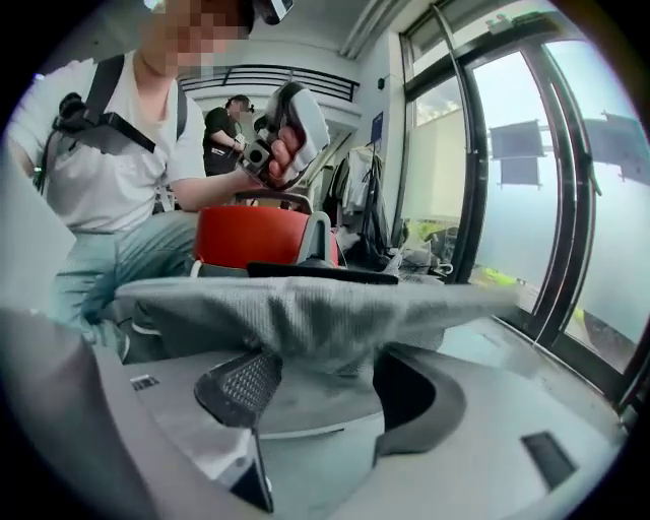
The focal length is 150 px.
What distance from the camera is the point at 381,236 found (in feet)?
5.002

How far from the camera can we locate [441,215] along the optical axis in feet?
4.004

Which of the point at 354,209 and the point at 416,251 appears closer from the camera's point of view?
the point at 416,251

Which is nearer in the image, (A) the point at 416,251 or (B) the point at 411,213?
(A) the point at 416,251

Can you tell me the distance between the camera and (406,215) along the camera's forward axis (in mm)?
1654

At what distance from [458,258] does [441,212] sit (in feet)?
1.604

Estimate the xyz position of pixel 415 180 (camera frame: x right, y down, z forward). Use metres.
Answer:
(1.046, -0.958, 1.475)

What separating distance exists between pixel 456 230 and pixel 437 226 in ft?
0.758

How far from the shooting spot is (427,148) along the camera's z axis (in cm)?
125.3

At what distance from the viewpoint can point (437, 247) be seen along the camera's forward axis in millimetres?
1379

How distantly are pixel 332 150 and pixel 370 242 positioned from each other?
303.0cm

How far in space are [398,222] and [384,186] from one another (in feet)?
1.586

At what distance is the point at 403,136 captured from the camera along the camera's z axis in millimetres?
1471

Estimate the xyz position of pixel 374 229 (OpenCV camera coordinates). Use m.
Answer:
(0.520, -0.364, 1.536)

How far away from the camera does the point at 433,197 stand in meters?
1.286

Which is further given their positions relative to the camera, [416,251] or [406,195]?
[406,195]

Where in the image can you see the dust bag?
[304,311]

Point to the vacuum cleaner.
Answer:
(254, 235)

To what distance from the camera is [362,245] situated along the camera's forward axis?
170.3cm
